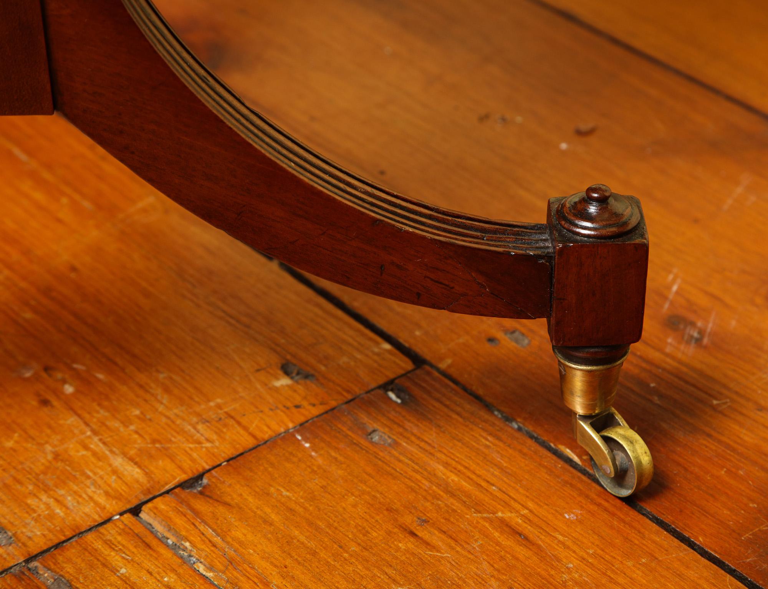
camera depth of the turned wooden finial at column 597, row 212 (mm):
693
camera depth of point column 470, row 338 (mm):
870
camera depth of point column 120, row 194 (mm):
979
